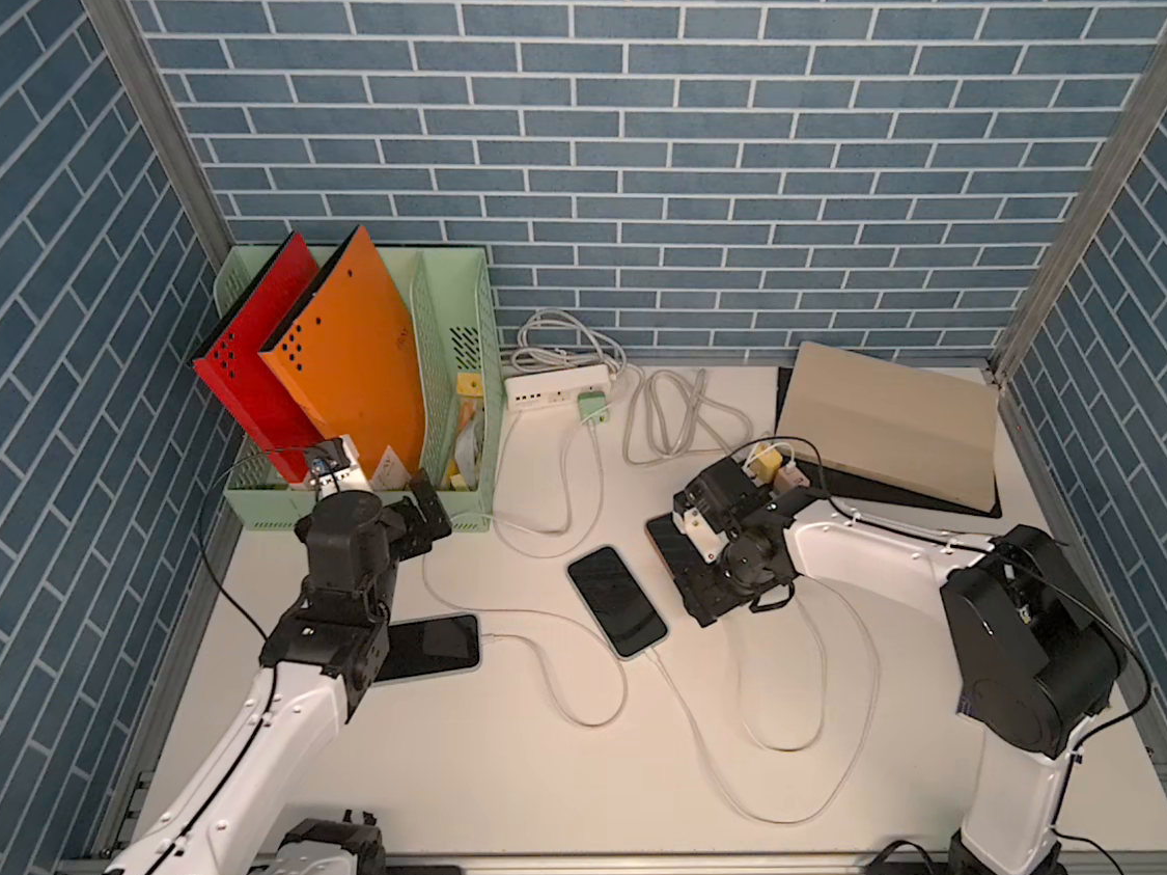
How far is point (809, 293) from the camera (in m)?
1.164
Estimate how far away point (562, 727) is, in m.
0.863
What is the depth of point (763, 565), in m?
0.715
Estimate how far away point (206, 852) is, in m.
0.435
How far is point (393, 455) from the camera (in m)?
1.014
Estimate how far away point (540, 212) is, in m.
1.057
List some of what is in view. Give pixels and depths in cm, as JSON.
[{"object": "phone with green case", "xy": [610, 598], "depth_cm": 96.7}, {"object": "green file organizer", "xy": [240, 271], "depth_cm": 100.2}, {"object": "white cable of left phone", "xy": [555, 614], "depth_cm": 96.2}]
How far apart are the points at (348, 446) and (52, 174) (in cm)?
41.7
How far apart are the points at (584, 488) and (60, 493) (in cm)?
60.6
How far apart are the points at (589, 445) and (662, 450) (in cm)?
10.8
